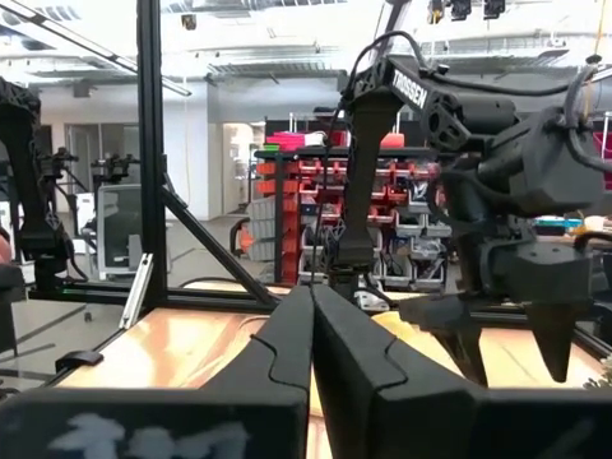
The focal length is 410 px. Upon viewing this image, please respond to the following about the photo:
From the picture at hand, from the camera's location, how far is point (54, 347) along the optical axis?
2379 millimetres

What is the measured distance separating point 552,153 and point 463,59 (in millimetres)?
4758

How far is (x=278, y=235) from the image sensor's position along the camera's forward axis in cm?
268.6

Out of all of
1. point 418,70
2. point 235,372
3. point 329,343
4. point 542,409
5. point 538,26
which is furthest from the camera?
point 538,26

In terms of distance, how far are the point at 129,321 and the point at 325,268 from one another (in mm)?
355

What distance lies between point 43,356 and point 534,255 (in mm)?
2665

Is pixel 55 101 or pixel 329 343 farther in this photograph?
pixel 55 101

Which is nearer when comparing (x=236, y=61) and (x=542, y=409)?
(x=542, y=409)

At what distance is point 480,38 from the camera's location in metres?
4.284

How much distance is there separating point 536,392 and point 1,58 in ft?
18.985

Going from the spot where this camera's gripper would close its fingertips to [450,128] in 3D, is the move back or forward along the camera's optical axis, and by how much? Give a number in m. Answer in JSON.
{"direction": "forward", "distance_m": 0.284}

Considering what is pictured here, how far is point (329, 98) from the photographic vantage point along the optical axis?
484.5cm

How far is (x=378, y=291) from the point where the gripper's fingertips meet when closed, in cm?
67.7

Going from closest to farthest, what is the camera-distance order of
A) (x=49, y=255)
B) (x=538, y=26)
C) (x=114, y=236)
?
(x=49, y=255) < (x=114, y=236) < (x=538, y=26)

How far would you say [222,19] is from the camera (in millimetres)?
4241

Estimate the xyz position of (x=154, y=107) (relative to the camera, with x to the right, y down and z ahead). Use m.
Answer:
(-0.277, -0.222, 0.730)

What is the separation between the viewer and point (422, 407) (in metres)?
0.046

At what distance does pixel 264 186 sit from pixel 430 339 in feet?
7.110

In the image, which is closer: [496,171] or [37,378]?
[496,171]

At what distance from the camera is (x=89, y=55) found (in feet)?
14.421

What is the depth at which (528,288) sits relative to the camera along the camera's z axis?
1.165 feet

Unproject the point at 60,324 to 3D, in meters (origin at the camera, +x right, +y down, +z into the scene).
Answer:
(-1.731, 0.670, 2.742)

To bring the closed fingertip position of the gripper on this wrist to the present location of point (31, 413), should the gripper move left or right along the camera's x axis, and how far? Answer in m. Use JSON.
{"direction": "left", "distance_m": 0.023}

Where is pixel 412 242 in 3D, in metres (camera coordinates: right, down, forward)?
(0.561, 0.072, 2.262)

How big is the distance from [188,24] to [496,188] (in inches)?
181.73

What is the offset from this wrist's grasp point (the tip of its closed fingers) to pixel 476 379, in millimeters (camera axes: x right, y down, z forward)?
(150, 114, 269)

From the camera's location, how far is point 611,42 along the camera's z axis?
435.6 centimetres
